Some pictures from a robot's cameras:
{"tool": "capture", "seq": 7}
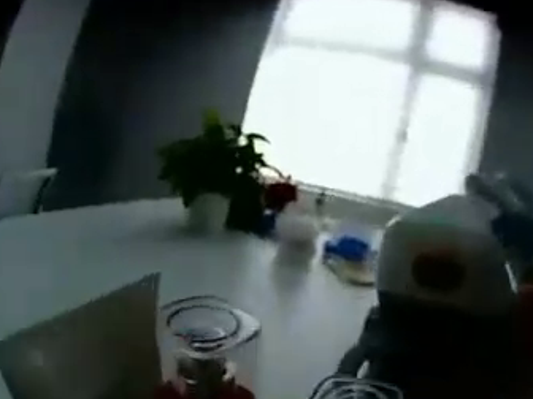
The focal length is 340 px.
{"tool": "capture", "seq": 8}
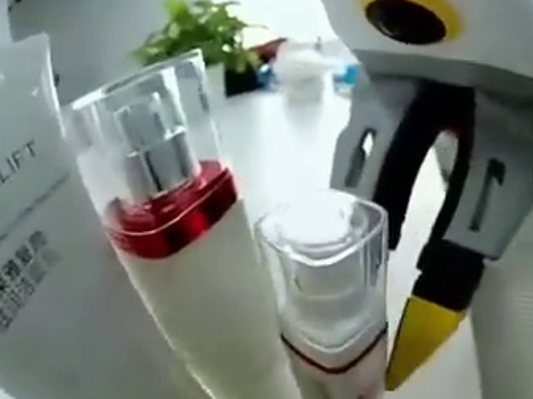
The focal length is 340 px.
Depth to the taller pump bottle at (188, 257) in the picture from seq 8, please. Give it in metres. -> 0.09 metres
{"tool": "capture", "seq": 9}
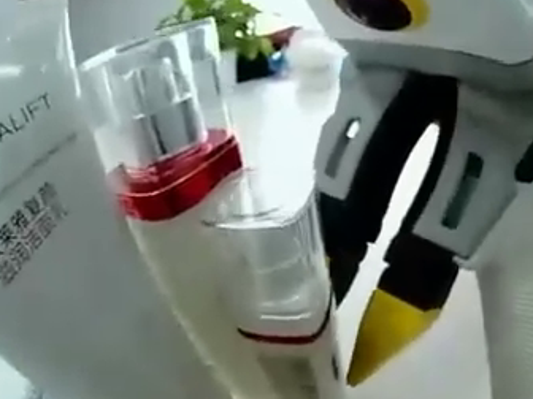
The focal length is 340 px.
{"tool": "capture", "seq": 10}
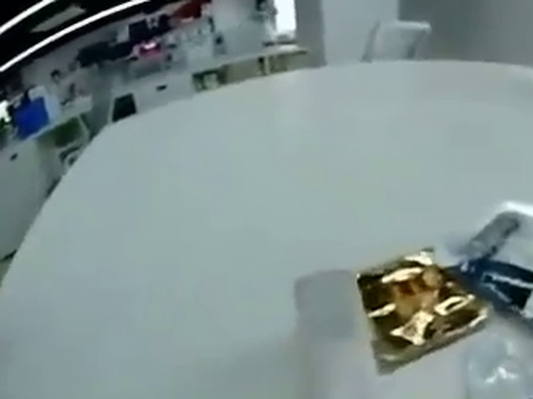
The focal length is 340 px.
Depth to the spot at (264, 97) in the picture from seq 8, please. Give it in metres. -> 0.94 metres
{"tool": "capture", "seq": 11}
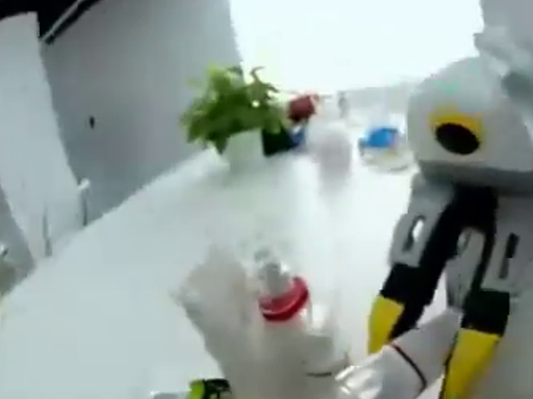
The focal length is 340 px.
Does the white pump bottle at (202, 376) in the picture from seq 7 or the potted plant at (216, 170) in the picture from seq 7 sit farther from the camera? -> the potted plant
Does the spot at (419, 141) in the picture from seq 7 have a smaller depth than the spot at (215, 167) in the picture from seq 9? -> no
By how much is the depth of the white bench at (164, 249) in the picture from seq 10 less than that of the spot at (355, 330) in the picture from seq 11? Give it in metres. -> 0.09 metres
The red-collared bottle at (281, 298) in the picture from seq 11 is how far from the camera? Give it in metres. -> 0.21 metres
